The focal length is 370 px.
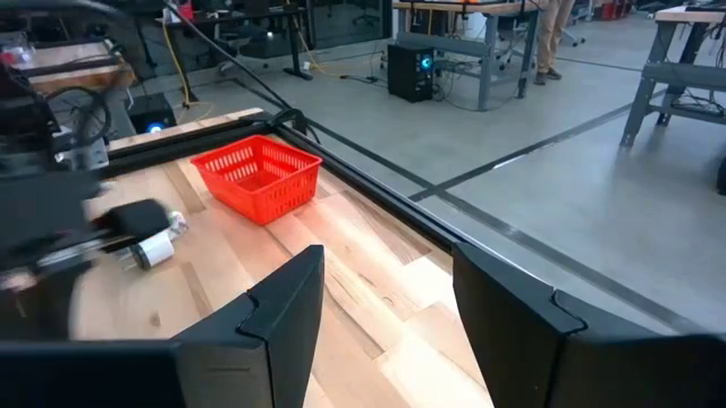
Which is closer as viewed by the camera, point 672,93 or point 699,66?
point 699,66

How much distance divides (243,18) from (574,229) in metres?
3.526

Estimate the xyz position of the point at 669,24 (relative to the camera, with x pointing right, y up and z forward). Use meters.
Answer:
(1.769, 1.012, 2.094)

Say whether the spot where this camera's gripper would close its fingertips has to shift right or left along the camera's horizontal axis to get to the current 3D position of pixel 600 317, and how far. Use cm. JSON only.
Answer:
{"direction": "right", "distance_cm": 3.0}

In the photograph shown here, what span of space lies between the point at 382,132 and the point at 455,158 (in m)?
0.693

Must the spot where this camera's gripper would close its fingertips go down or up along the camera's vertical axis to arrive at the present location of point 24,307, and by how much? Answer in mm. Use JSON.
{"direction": "down", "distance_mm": 44}

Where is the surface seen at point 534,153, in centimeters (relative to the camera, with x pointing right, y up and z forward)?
(117.2, 32.2, 247.6)

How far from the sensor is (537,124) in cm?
291.7

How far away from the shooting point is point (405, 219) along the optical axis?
0.443 m

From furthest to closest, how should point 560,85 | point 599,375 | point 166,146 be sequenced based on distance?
point 560,85, point 166,146, point 599,375

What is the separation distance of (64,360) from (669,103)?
3.314 metres

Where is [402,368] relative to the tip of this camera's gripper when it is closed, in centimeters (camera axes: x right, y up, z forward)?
(2.2, -11.1, 17.6)

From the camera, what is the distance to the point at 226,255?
412mm

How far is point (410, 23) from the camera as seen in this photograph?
3.470 m

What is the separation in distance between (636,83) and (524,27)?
4.191ft

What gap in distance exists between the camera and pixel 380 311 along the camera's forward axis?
13.18 inches

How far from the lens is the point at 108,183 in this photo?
578 millimetres

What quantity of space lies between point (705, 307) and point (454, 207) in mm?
1058

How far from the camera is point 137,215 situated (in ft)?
0.888

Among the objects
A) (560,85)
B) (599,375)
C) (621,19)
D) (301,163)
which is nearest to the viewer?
(599,375)

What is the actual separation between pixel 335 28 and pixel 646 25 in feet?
15.017

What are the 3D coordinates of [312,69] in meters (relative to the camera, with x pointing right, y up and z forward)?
(-0.613, 1.687, 4.727)

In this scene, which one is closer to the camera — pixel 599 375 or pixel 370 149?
pixel 599 375

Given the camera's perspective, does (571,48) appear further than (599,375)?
Yes

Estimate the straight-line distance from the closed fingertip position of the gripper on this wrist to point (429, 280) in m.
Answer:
0.267

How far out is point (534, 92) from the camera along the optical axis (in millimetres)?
3583

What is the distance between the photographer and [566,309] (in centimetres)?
6.5
